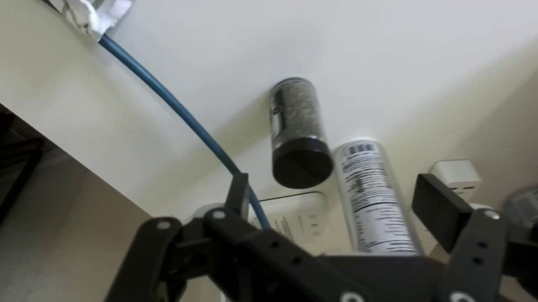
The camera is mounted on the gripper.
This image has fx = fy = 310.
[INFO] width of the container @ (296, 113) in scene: 4 cm
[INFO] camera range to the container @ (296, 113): 23 cm
